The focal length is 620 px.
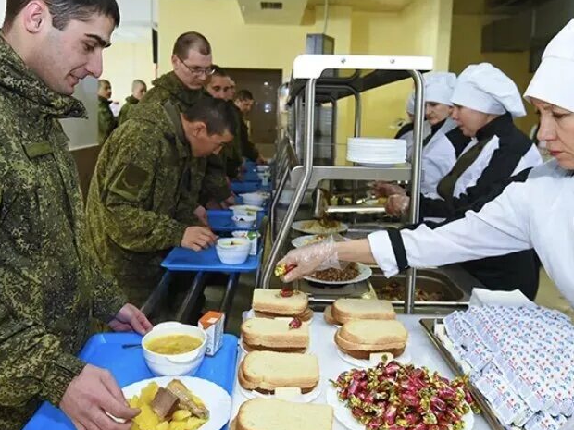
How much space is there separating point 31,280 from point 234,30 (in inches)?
365

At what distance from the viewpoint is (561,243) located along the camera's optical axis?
1312mm

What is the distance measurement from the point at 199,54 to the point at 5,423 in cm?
218

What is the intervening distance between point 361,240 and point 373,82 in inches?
38.0

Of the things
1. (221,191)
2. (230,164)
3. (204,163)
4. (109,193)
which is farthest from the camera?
(230,164)

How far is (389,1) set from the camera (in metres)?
9.58

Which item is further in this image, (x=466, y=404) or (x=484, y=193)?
(x=484, y=193)

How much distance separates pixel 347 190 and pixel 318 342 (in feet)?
7.54

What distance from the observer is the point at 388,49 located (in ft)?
34.6

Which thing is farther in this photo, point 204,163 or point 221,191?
point 221,191

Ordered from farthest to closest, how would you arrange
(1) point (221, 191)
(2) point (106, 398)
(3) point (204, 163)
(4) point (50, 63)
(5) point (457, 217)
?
(1) point (221, 191), (3) point (204, 163), (5) point (457, 217), (4) point (50, 63), (2) point (106, 398)

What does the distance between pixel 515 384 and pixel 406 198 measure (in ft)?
4.99

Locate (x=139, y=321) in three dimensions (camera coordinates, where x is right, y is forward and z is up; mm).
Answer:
(-360, 1541, -261)

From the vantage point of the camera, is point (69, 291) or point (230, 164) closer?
point (69, 291)

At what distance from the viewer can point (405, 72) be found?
183 cm

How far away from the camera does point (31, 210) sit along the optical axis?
1200 millimetres

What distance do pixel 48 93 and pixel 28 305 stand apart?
418mm

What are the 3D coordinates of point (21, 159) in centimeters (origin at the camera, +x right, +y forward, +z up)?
(-49, 118, 10)

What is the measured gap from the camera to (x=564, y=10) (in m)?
7.27

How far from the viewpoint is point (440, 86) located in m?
3.98

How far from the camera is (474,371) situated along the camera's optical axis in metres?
1.13

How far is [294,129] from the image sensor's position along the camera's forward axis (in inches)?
137

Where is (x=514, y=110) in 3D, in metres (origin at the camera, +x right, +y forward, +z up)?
(1.11, 2.94, 0.51)
